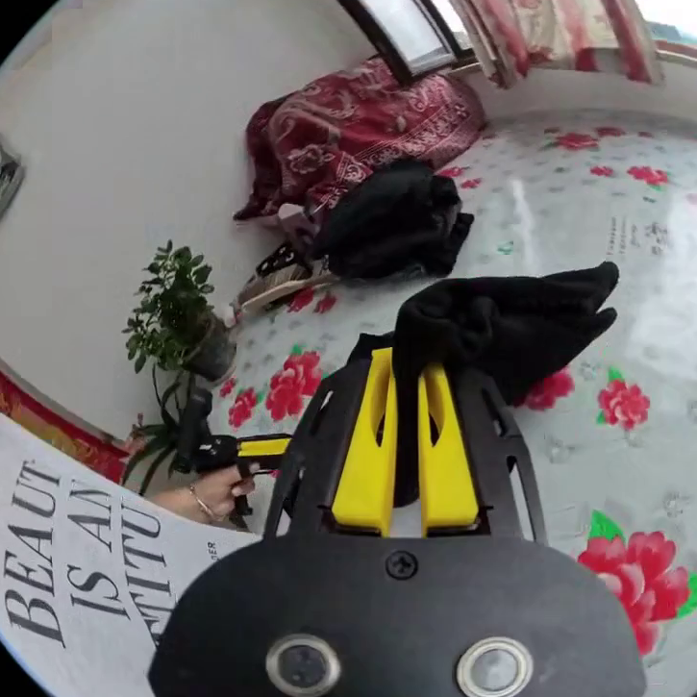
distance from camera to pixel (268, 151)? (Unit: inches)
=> 44.2 inches.
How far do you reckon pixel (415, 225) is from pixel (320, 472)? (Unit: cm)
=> 65.9 centimeters.
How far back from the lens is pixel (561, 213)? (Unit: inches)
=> 20.3 inches.
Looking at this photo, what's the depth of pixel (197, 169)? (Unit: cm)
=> 104.4 centimeters.
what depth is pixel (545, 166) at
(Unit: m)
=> 0.662 meters.
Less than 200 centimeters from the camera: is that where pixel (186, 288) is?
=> Yes.
